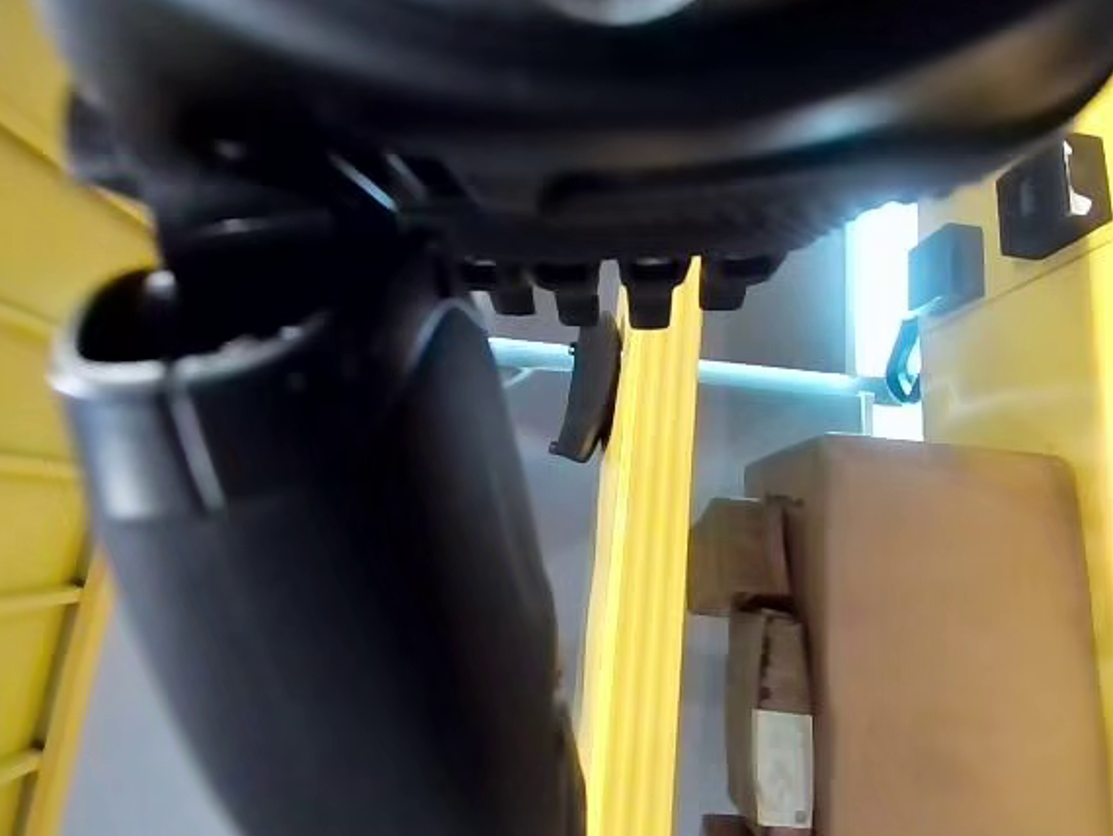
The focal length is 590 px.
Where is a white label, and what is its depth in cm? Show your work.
Position in the image: (780, 733)
Edge pixels: (754, 768), (811, 768)
Size in pixels = 811 - 754 = 57 px
True size ≈ 5.2 cm
Depth = focal length · true size / size in pixels = 590 · 5.2 / 57 = 53.8 cm
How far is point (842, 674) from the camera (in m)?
0.551
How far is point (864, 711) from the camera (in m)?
0.546
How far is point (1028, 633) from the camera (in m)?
0.575
